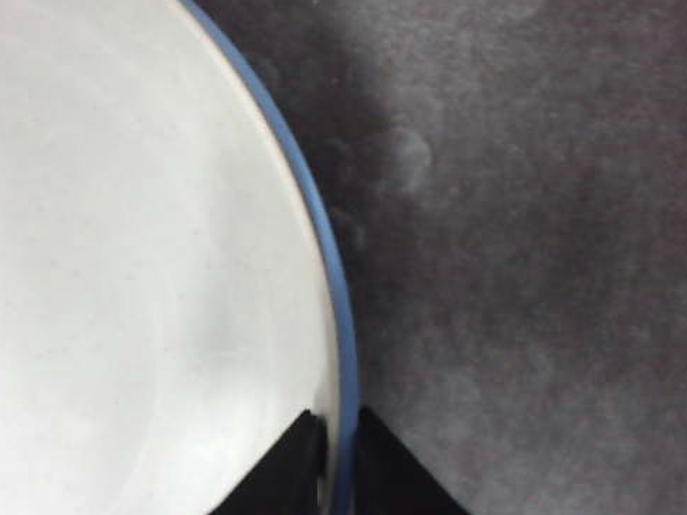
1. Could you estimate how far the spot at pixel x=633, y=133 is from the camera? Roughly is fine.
Depth: 13cm.
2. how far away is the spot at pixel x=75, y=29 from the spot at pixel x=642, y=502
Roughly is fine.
Around 15cm.
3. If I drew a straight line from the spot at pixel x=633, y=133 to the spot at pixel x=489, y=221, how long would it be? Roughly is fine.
Best guess: 3cm.
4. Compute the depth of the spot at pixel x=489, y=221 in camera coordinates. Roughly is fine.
Roughly 14cm.
